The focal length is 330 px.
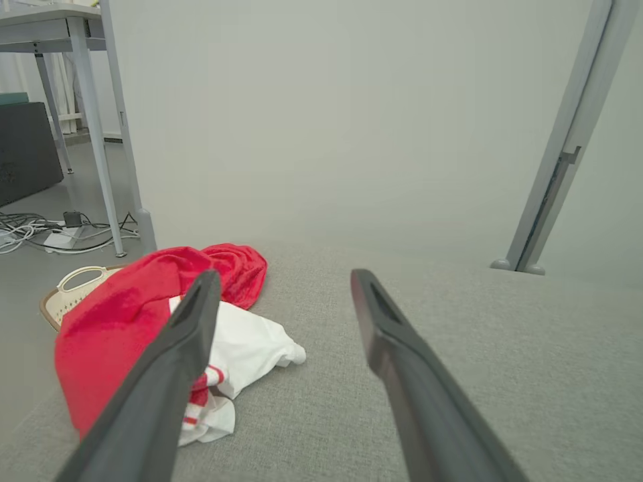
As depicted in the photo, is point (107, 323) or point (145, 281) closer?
point (107, 323)

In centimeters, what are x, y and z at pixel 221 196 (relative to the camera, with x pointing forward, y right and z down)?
(84.2, -26.0, -11.6)

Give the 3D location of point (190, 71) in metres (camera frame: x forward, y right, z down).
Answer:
(0.725, -0.294, -0.382)

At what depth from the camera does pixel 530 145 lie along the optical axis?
68.4 cm

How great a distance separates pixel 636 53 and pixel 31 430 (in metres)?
0.97

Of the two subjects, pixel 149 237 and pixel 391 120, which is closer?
pixel 391 120

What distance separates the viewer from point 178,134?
2.598ft

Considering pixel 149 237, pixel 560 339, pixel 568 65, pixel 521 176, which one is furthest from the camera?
pixel 149 237

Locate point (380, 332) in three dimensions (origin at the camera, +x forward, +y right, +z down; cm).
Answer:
(8.0, 1.4, 2.2)

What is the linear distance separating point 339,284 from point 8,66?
2.49m

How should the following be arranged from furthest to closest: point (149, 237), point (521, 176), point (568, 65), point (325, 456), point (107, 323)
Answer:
point (149, 237) > point (521, 176) > point (568, 65) > point (107, 323) > point (325, 456)

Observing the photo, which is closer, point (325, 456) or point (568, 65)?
point (325, 456)

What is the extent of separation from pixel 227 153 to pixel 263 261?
48.5 cm

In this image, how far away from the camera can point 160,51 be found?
2.355 feet

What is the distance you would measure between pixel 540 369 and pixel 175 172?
0.84 m

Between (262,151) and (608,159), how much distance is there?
2.306 ft

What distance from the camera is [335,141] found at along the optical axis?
0.74 m

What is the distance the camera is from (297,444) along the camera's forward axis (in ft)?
0.70

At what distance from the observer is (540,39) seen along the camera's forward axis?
0.61 meters

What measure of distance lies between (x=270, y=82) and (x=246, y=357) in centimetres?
63.7

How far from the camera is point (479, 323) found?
13.40 inches

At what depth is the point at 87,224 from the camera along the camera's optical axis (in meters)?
1.35

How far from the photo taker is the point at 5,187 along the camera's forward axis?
1.33 metres
